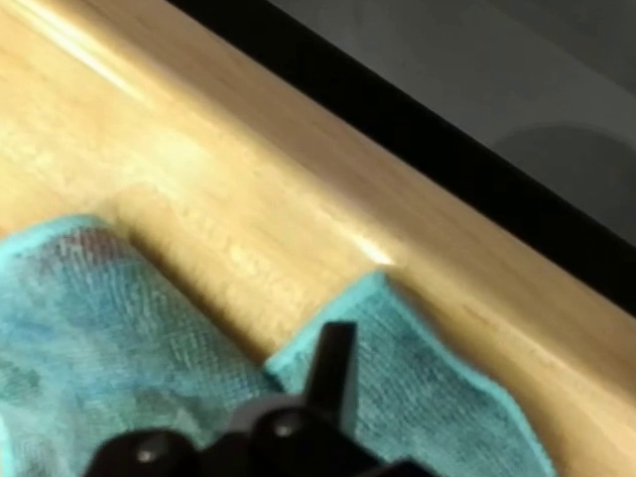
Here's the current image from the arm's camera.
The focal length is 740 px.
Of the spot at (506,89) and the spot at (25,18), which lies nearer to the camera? The spot at (25,18).
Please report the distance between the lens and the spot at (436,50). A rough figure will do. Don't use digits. One thousand one hundred sixty-five millimetres.
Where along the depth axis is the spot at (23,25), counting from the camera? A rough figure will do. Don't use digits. Two hundred thirteen millimetres.
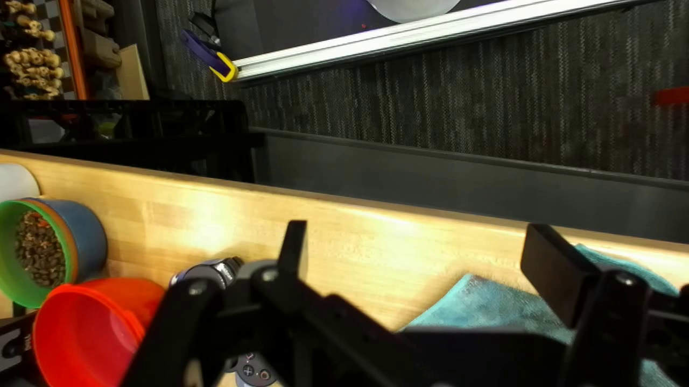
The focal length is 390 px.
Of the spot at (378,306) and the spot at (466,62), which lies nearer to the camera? The spot at (378,306).
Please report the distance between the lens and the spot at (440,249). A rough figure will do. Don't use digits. Three hundred fifty-six millimetres.
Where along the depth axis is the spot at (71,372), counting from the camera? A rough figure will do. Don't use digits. Four hundred thirty-seven millimetres.
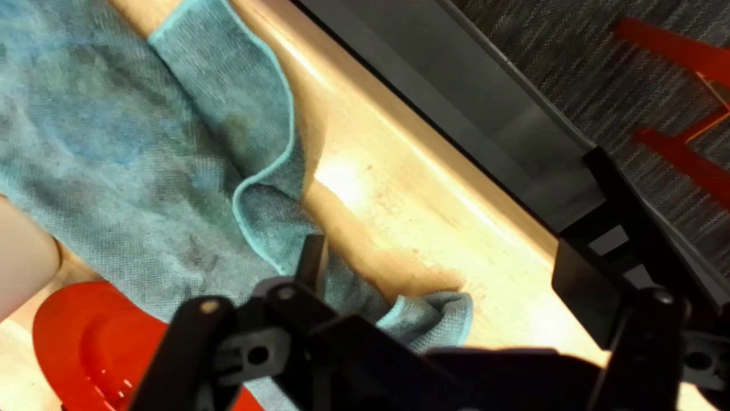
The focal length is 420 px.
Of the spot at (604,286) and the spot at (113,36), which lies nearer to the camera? The spot at (604,286).
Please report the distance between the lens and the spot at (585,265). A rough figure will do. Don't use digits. One hundred thirty-nine millimetres.
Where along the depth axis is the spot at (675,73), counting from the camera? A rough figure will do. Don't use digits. Nine hundred fifty-nine millimetres.
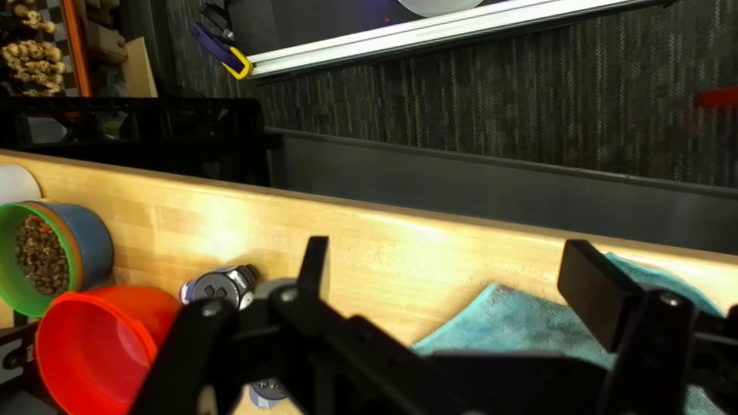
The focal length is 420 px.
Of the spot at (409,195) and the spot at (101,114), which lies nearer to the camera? The spot at (101,114).
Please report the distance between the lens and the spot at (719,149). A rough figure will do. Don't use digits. One thousand eighty-seven millimetres.
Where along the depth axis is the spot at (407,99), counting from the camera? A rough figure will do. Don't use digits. One thousand three hundred twelve millimetres.
